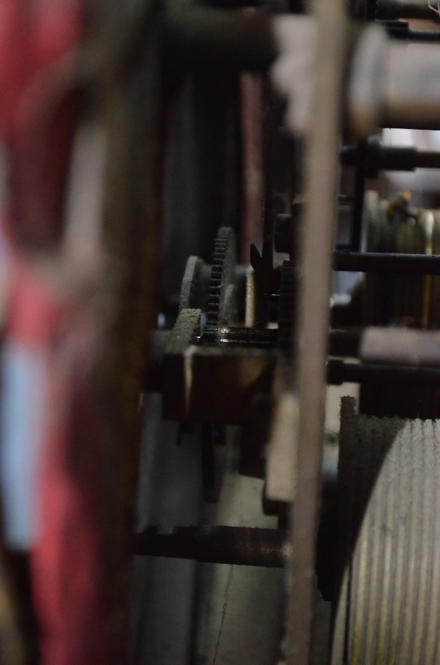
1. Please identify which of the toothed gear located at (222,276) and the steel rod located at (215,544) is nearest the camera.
The steel rod is closer.
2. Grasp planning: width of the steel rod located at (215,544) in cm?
About 3.4 centimeters, judging by the image.
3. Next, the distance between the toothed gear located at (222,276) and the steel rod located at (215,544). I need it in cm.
Best guess: 30.8 centimeters.
